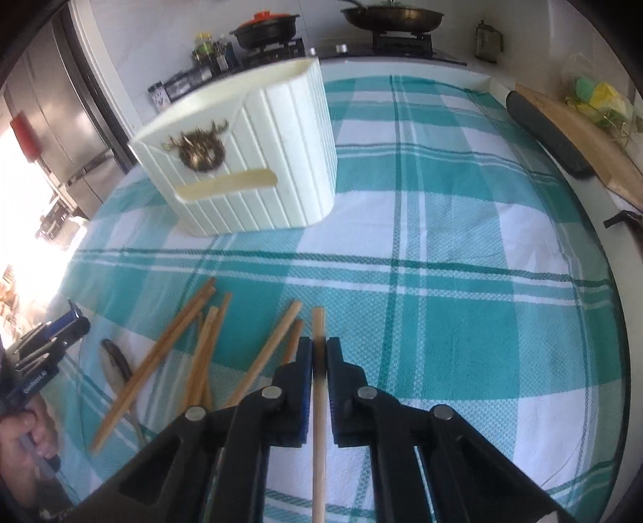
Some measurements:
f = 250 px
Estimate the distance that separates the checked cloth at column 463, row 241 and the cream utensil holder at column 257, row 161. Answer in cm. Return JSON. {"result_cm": 16.8}
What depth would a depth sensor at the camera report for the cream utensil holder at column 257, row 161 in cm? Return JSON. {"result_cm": 15.4}
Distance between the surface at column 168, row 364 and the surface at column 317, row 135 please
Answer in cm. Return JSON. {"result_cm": 20.9}
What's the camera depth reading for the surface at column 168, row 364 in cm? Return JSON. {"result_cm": 16.6}
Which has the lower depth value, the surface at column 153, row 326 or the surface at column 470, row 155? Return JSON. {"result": "surface at column 153, row 326"}
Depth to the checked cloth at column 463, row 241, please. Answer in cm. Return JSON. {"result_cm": 17.3}
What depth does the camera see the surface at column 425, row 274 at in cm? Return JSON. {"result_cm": 16.7}
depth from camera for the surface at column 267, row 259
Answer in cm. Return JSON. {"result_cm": 20.1}
